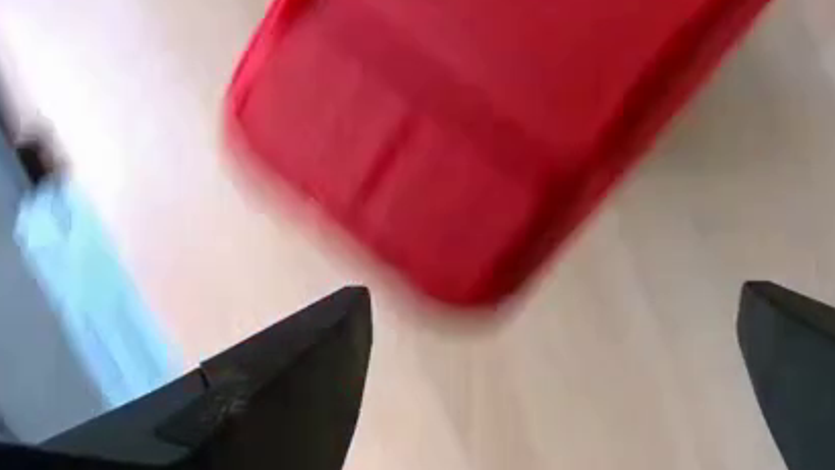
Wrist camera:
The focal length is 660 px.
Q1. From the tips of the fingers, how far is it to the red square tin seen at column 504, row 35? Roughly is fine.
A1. About 0.05 metres.

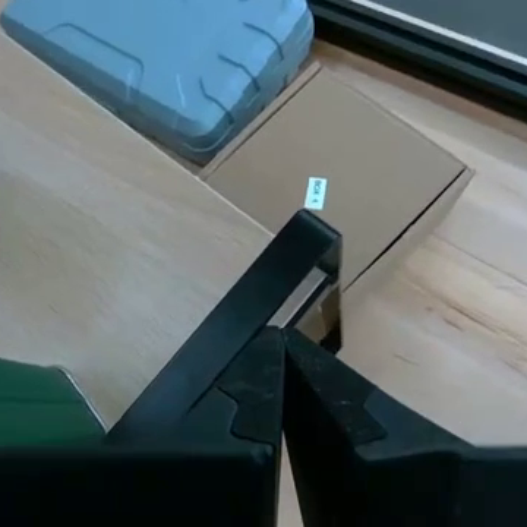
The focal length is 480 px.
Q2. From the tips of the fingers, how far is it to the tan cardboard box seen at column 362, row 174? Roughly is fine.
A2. About 0.16 metres.

